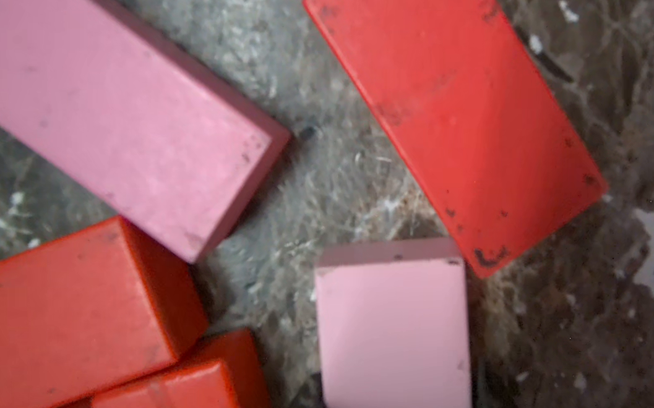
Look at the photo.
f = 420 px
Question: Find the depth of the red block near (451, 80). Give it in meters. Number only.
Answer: 0.073

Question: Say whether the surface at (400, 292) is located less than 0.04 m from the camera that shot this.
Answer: no

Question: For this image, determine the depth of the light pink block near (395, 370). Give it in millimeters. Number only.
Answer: 84

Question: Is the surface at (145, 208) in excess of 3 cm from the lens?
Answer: yes

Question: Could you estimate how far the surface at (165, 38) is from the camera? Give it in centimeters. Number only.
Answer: 9.5

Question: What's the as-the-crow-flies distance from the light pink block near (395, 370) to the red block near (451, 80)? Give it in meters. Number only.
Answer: 0.053

